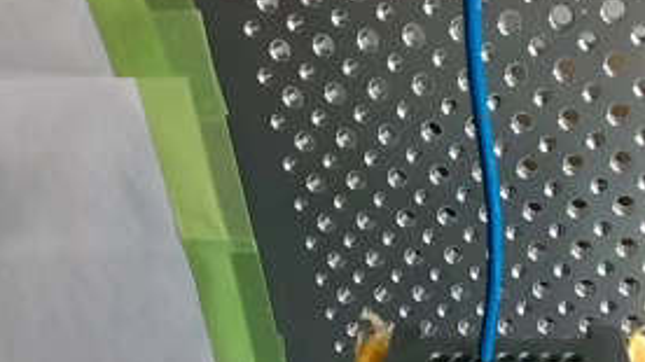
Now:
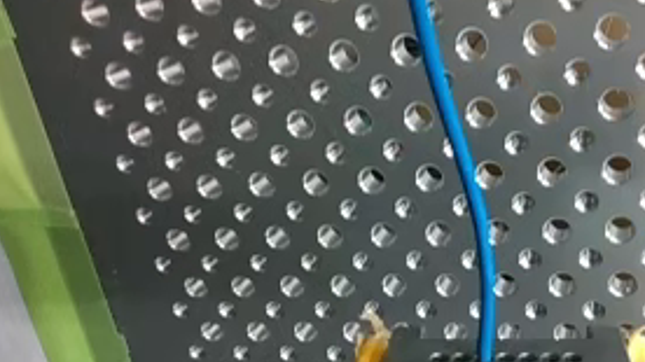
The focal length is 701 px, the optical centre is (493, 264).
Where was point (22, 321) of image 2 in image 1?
[197, 327]
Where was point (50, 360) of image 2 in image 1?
[216, 358]
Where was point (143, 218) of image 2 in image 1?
[309, 244]
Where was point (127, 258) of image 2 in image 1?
[293, 275]
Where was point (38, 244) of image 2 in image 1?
[222, 266]
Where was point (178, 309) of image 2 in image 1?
[329, 313]
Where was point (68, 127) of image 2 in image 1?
[260, 178]
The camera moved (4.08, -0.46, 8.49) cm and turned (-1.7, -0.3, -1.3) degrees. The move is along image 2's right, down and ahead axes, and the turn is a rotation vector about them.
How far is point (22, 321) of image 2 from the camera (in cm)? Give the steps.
In image 1: (197, 327)
Lens distortion: small
Corrected for the turn = (197, 327) rotated by (1.7, 0.3, 1.3) degrees = (201, 299)
Parallax in x = 201 - 22 = 179 px
Pixels from centre = 201 - 493 = -292 px
Depth = (focal length * move right - pixels from centre * move ahead) / parallax = (701 * 4.08 - (-292) * 8.49) / 179 = (2860.08 - (-2479.08)) / 179 = 5339.16 / 179 = 29.8 cm
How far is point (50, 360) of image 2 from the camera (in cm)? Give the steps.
In image 1: (216, 358)
Lens distortion: small
Corrected for the turn = (216, 358) rotated by (1.7, 0.3, 1.3) degrees = (219, 331)
Parallax in x = 219 - 50 = 169 px
Pixels from centre = 219 - 493 = -274 px
Depth = (focal length * move right - pixels from centre * move ahead) / parallax = (701 * 4.08 - (-274) * 8.49) / 169 = (2860.08 - (-2326.26)) / 169 = 5186.34 / 169 = 30.7 cm
